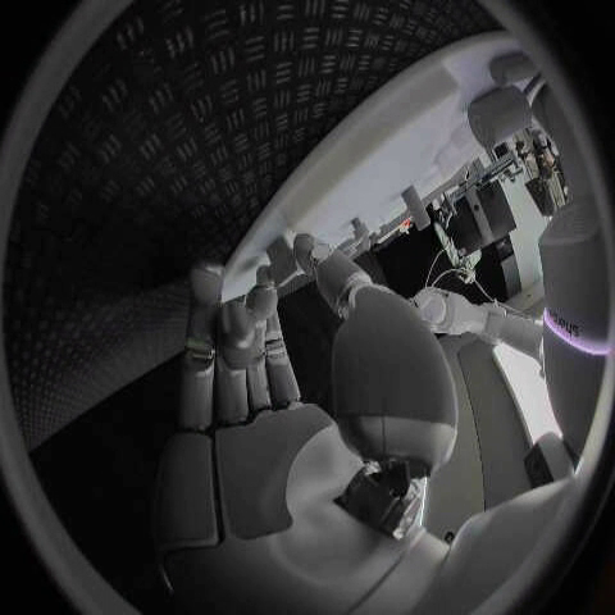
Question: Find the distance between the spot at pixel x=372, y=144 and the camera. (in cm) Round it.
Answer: about 6 centimeters

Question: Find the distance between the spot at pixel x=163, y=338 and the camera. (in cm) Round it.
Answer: about 14 centimeters

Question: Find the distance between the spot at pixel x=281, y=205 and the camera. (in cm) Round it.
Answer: about 8 centimeters

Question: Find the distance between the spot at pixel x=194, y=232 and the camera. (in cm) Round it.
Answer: about 7 centimeters

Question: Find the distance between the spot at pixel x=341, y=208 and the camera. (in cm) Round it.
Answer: about 9 centimeters

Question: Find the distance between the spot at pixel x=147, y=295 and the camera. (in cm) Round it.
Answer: about 7 centimeters

